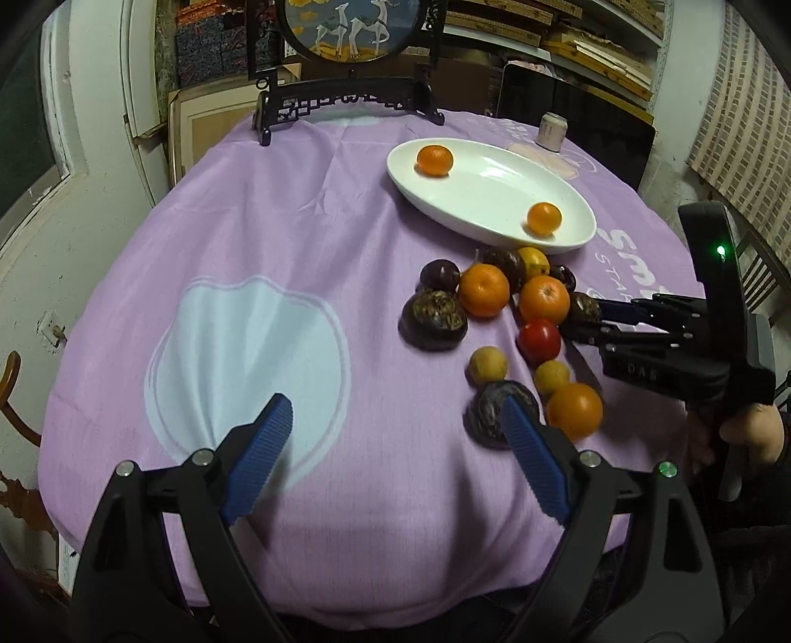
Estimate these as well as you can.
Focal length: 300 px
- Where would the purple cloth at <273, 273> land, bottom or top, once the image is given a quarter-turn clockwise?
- top
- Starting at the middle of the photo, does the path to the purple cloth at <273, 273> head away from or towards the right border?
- away from
